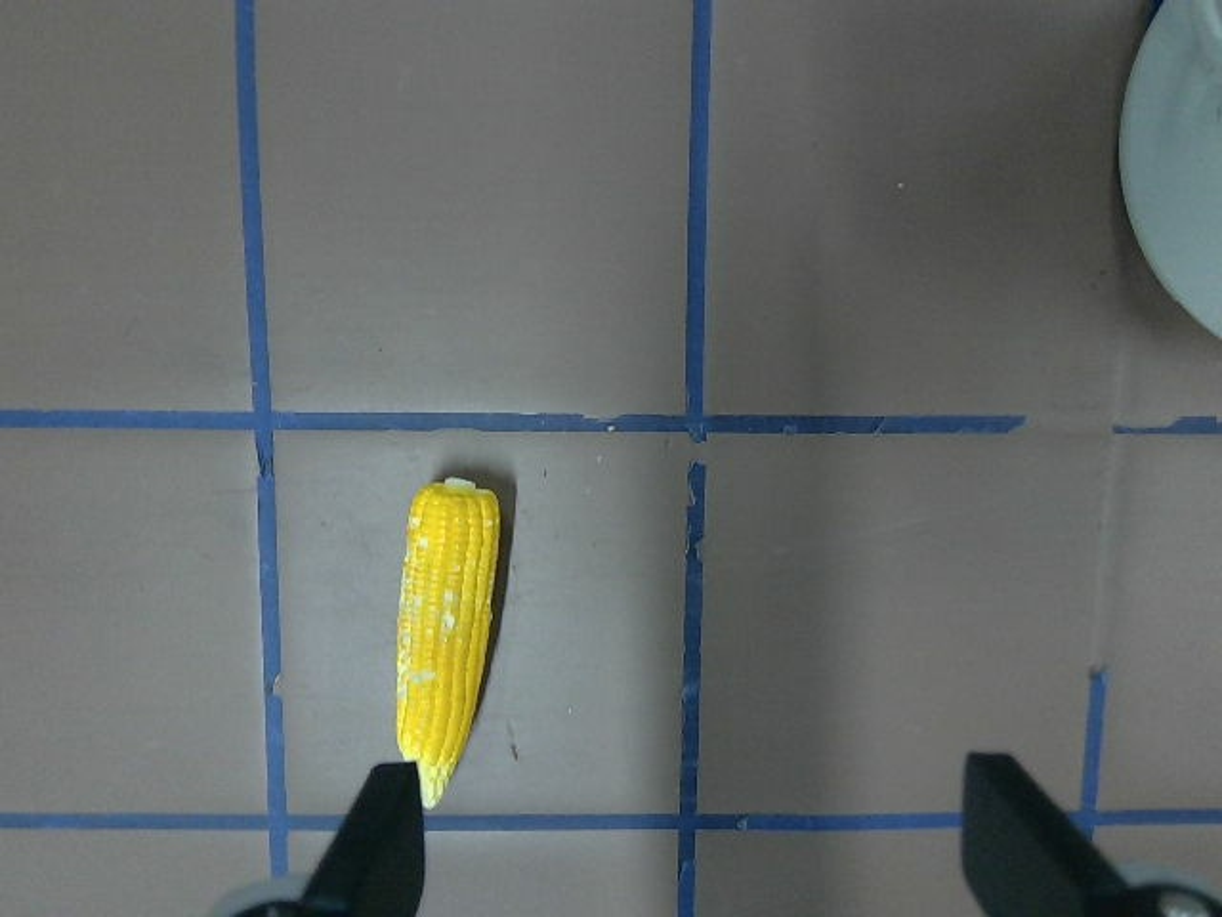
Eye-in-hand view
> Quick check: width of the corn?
Around 4.5 cm, I'd say.
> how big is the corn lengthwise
It's about 17.8 cm long.
